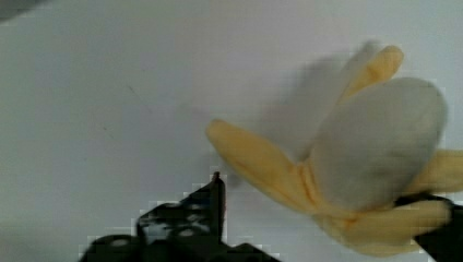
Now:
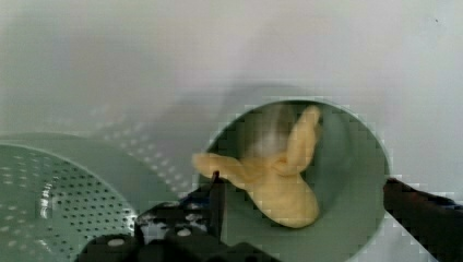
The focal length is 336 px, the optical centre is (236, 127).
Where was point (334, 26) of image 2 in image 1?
out of view
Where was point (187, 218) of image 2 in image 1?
on the gripper
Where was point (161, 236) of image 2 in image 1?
on the gripper
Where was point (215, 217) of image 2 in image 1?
on the gripper
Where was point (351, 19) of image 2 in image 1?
out of view
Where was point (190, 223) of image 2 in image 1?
on the gripper
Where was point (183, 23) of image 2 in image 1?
out of view
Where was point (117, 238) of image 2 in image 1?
on the gripper
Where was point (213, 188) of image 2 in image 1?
on the gripper
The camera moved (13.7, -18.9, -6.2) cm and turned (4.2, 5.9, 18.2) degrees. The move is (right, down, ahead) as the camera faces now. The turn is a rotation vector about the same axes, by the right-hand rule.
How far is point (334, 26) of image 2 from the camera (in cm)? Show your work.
Match in image 1: out of view, so can't triangulate
Estimated depth ≈ 26.9 cm
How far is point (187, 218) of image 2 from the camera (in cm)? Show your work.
Match in image 1: it moves with the camera, so can't triangulate
Estimated depth ≈ 11.5 cm
